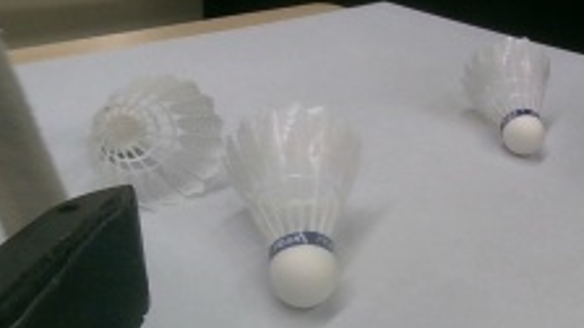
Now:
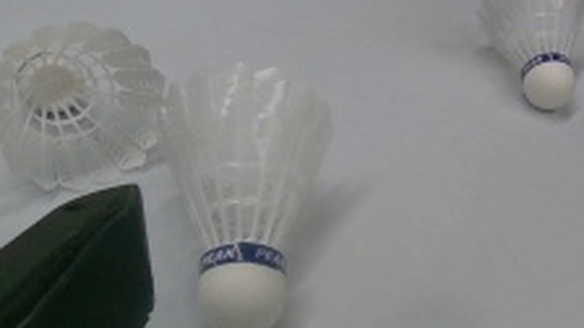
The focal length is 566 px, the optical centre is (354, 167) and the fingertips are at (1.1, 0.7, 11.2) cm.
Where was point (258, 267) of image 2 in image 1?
[318, 249]
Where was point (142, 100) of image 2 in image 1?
[200, 141]
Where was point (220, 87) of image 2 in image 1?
[282, 119]
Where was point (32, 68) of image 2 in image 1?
[106, 117]
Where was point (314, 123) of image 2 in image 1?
[351, 150]
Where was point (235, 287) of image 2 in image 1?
[301, 264]
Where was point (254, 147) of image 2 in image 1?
[310, 163]
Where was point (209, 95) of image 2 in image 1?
[274, 125]
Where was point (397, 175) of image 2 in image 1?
[408, 201]
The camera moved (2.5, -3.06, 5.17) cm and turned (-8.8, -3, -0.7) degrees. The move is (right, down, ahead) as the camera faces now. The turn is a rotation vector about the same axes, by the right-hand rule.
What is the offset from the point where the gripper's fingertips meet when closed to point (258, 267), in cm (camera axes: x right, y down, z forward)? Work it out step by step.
Same point in image 1: (318, 249)
Lens distortion: small
With the camera's turn undone = (318, 249) rotated by (8.8, 3, 0.7) degrees = (347, 161)
Parallax in y = 161 - 267 = -106 px
Pixels from centre = 161 - 167 = -6 px
Depth = (focal length * move down - pixels from centre * move ahead) / parallax = (566 * (-3.06) - (-6) * 5.17) / (-106) = (-1731.96 - (-31.02)) / (-106) = -1700.94 / (-106) = 16.0 cm
Right of the camera = (x - centre x) * depth / focal length = (258 - 354) * 16.0 / 566 = -2.7 cm
Down from the camera = (y - centre y) * depth / focal length = (267 - 167) * 16.0 / 566 = 2.8 cm
From the fingertips = (right, down, depth) - fingertips = (-2.7, 2.8, 16.0) - (1.1, 0.7, 11.2) = (-3.8, 2.1, 4.8) cm
Is that point where the fingertips would close? no
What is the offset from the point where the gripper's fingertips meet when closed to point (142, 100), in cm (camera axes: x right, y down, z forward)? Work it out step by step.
Same point in image 1: (200, 141)
Lens distortion: small
With the camera's turn undone = (200, 141) rotated by (8.8, 3, 0.7) degrees = (230, 52)
Parallax in x = 230 - 142 = 88 px
Pixels from centre = 230 - 354 = -124 px
Depth = (focal length * move right - pixels from centre * move ahead) / parallax = (566 * 2.5 - (-124) * 5.17) / 88 = (1415 - (-641.08)) / 88 = 2056.08 / 88 = 23.4 cm
Right of the camera = (x - centre x) * depth / focal length = (142 - 354) * 23.4 / 566 = -8.8 cm
Down from the camera = (y - centre y) * depth / focal length = (100 - 167) * 23.4 / 566 = -2.8 cm
From the fingertips = (right, down, depth) - fingertips = (-8.8, -2.8, 23.4) - (1.1, 0.7, 11.2) = (-9.9, -3.5, 12.2) cm
Is that point where the fingertips would close? no
